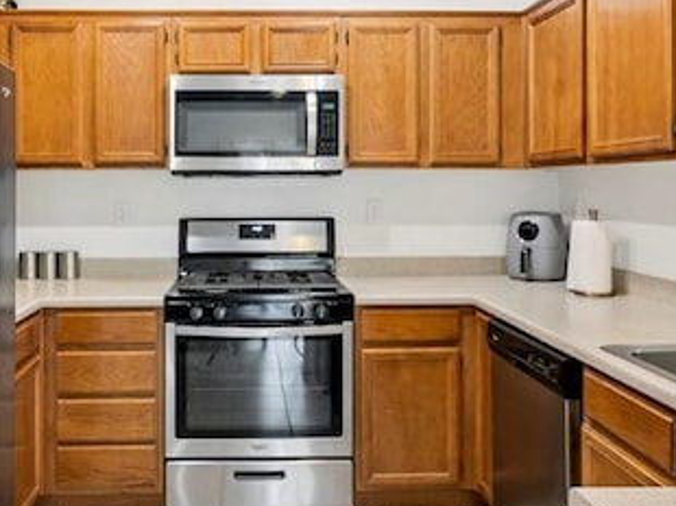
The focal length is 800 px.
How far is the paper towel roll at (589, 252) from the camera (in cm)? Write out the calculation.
Edges: (591, 208), (591, 297)
Physical span: about 36.0 cm
Span in pixels = 297 - 208 = 89 px
Distance = focal length * physical span / span in pixels = 800 * 36.0 / 89 = 323.6 cm
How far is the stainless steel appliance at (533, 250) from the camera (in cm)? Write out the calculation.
Edges: (535, 211), (535, 281)
Physical span: about 32.6 cm
Span in pixels = 281 - 211 = 70 px
Distance = focal length * physical span / span in pixels = 800 * 32.6 / 70 = 372.6 cm
